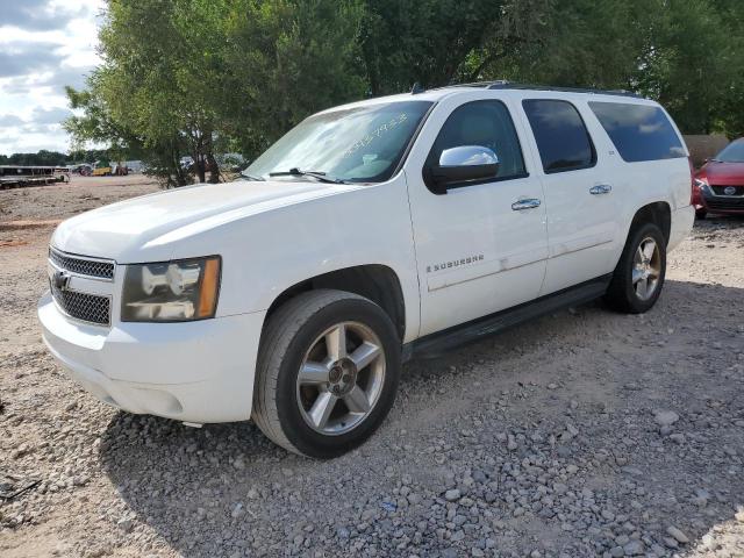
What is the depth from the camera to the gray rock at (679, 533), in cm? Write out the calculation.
Opposite edges: (668, 526), (688, 543)
Real span parallel to the image plane ≈ 10.1 cm
Apparent span = √((688 - 668)² + (543 - 526)²) = 26 px
Focal length ≈ 620 px
Distance = focal length × real span / apparent span = 620 × 10.1 / 26 = 240.8 cm
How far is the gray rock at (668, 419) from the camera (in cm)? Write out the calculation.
Opposite edges: (654, 419), (678, 418)
Real span parallel to the image plane ≈ 13.7 cm
Apparent span = √((678 - 654)² + (419 - 418)²) = 24 px
Distance = focal length × real span / apparent span = 620 × 13.7 / 24 = 353.9 cm
